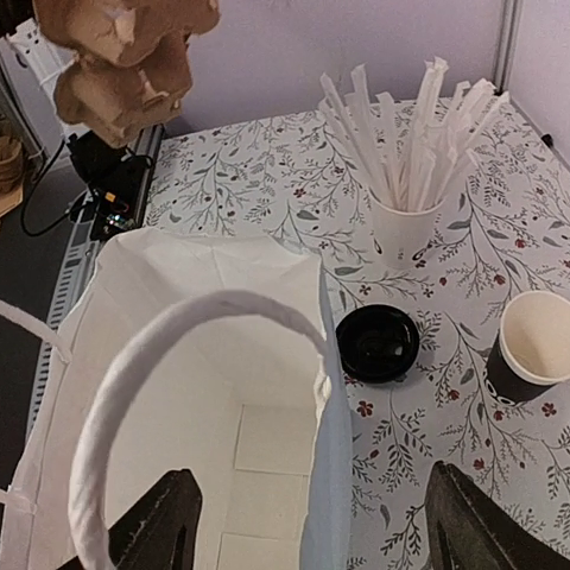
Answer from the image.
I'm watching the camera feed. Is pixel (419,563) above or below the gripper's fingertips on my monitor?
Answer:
below
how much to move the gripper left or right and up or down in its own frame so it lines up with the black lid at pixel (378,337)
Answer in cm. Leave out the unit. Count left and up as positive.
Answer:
-8.0, -15.1
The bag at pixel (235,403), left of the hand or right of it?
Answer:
left
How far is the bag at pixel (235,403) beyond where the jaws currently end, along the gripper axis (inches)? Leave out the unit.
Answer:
9.5
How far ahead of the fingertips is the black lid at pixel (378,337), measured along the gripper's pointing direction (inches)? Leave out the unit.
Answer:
11.9
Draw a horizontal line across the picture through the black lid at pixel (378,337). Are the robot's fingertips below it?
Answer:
yes
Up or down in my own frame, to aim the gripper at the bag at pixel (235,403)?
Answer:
down
